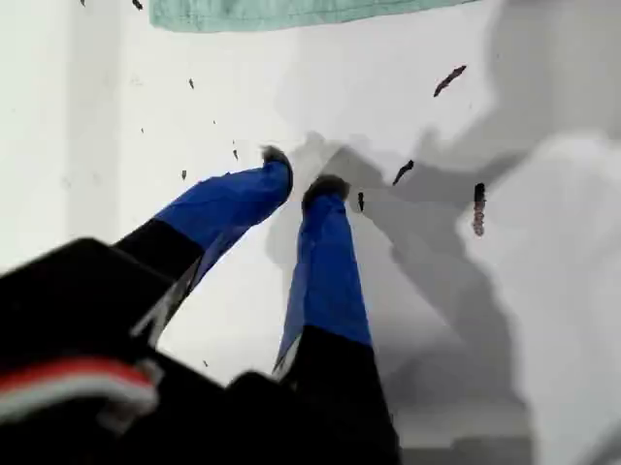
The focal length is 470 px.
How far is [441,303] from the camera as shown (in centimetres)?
17.6

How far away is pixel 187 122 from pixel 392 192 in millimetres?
98

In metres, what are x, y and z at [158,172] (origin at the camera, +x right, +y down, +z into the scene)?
(-0.071, -0.029, 0.228)

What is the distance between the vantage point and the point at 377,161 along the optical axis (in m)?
0.173

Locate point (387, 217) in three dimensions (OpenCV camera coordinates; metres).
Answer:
(0.030, -0.006, 0.177)

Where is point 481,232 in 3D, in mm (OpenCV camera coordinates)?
(59, 0, 162)

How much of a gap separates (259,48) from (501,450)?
177mm

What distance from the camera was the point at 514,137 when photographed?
0.149 meters

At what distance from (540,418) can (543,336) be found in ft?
0.104

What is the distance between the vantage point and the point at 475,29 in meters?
0.146

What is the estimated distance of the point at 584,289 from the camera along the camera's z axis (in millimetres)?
151

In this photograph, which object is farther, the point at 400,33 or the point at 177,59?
the point at 177,59

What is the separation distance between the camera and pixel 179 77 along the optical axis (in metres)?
0.206

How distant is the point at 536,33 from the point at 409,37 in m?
0.037

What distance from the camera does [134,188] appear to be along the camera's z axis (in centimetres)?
23.9

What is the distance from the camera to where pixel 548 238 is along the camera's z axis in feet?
0.498

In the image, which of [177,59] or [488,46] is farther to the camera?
[177,59]

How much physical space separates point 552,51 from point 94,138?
207 millimetres

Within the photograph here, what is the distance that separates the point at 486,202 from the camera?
0.519 ft

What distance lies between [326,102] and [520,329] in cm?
10.6
